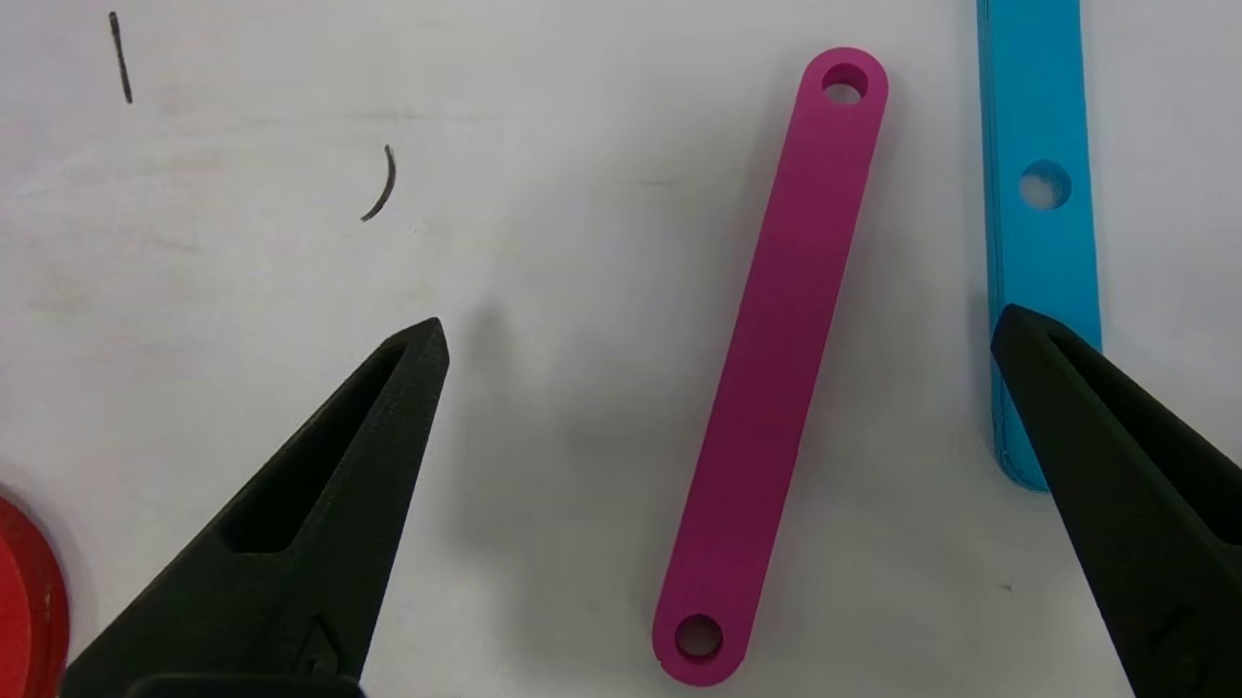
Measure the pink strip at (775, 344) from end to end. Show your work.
Physical span ~ 12.8 cm
Edges: (687, 683), (853, 49)
Span in pixels = sqrt((853 - 687)**2 + (683 - 49)**2) = 655 px
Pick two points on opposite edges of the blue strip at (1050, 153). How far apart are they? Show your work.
Physical span ~ 1.9 cm
Edges: (983, 158), (1087, 151)
Span in pixels = sqrt((1087 - 983)**2 + (158 - 151)**2) = 104 px
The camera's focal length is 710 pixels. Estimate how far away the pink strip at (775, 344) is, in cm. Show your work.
Depth = focal length * physical span / span in pixels = 710 * 12.8 / 655 = 13.9 cm
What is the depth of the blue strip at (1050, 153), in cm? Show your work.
Depth = focal length * physical span / span in pixels = 710 * 1.9 / 104 = 13.0 cm
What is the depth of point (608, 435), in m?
0.143
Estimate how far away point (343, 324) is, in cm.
14.9
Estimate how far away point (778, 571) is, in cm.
13.7
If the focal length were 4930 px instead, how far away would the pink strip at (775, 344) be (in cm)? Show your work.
Depth = focal length * physical span / span in pixels = 4930 * 12.8 / 655 = 96.3 cm
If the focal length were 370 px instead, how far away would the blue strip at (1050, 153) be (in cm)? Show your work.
Depth = focal length * physical span / span in pixels = 370 * 1.9 / 104 = 6.8 cm
